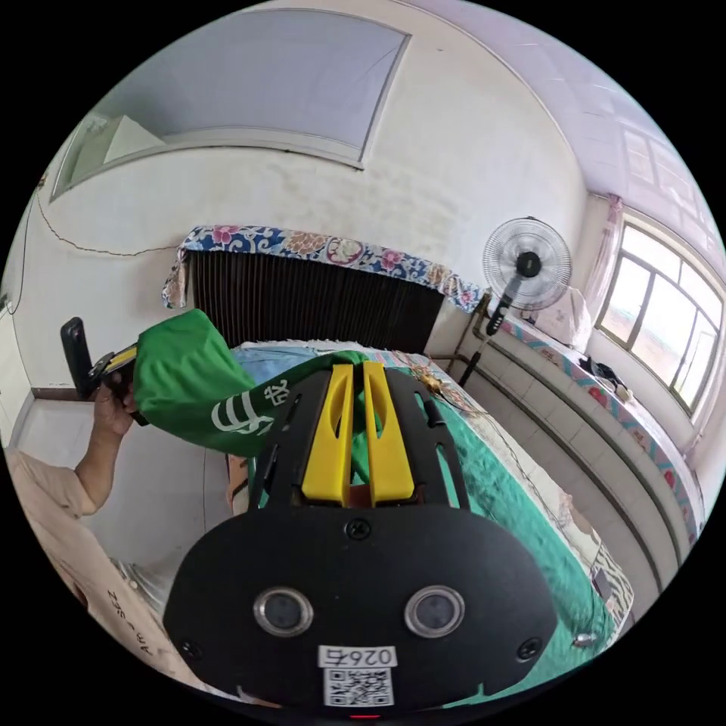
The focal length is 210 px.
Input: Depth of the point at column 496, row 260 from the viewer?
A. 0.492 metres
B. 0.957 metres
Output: B
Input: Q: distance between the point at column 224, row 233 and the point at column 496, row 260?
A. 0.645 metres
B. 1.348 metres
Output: B
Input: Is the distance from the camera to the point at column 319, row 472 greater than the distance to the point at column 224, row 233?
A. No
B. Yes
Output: A
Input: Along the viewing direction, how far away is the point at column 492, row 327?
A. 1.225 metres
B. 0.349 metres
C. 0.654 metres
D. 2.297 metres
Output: A
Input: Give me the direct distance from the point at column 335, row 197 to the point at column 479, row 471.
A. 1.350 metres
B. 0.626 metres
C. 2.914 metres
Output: A
